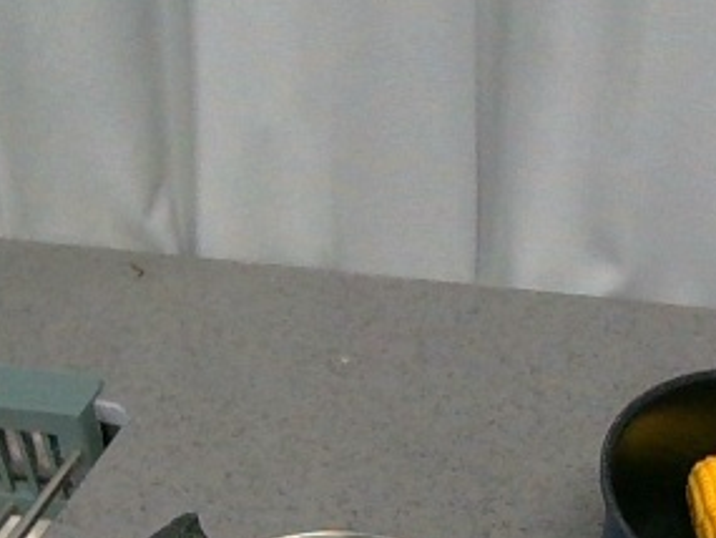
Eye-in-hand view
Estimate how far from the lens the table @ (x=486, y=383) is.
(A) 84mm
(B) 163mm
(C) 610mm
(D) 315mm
C
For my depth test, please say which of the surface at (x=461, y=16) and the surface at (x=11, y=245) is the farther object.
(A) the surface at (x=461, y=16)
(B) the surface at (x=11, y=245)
B
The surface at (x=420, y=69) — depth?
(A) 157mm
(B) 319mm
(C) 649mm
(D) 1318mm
C
